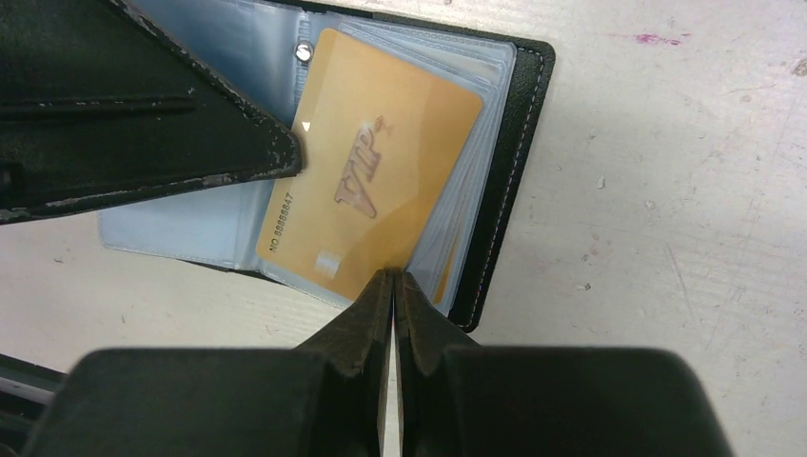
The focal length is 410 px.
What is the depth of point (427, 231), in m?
0.14
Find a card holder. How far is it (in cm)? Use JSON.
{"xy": [200, 226], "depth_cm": 16.5}
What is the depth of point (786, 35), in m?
0.12
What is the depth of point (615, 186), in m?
0.14
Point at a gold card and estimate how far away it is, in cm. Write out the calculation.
Location: (384, 118)
Endpoints: (307, 279), (405, 62)
Span in pixels = sqrt((405 - 307)**2 + (279 - 62)**2) = 238 px
Physical span ~ 8.4 cm
Distance from the camera = focal length * physical span / span in pixels = 410 * 8.4 / 238 = 14.5 cm
